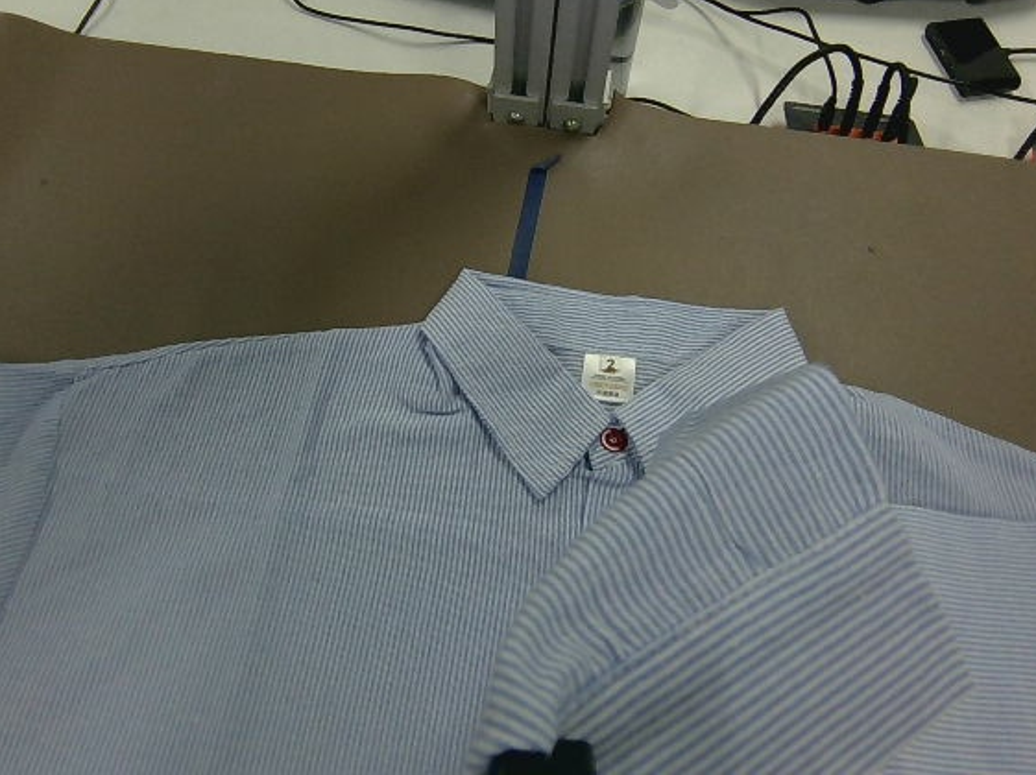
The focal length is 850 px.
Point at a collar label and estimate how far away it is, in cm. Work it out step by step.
Location: (610, 373)
Edges: (581, 377), (635, 380)
Span in pixels = √((635 − 581)² + (380 − 377)²) = 54 px
Actual span ≈ 2.6 cm
Distance = focal length × actual span / span in pixels = 850 × 2.6 / 54 = 40.9 cm
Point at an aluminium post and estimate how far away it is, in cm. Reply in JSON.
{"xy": [562, 0], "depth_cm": 42.1}
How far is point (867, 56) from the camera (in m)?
0.662
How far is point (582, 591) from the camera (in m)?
0.168
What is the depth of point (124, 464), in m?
0.405
